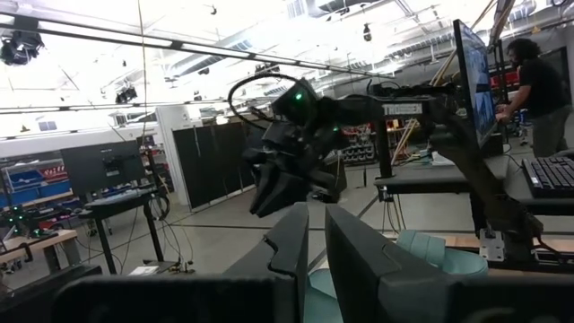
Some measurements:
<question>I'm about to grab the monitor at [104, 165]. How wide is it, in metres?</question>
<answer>The span of the monitor at [104, 165] from edge to edge is 0.41 m.</answer>
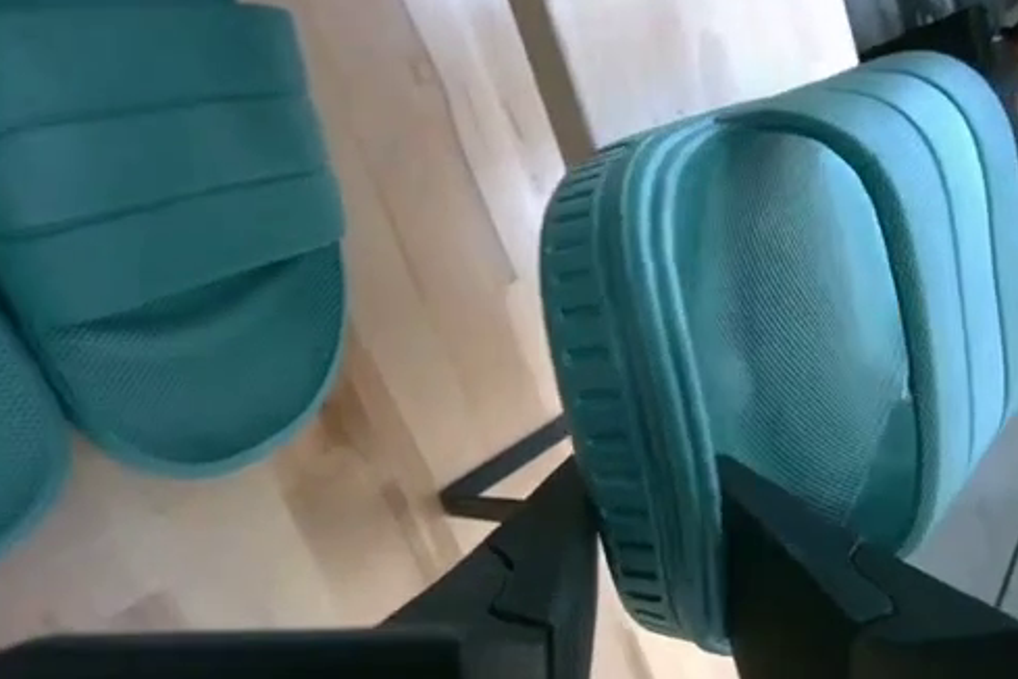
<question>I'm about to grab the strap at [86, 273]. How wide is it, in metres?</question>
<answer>The span of the strap at [86, 273] from edge to edge is 0.02 m.</answer>
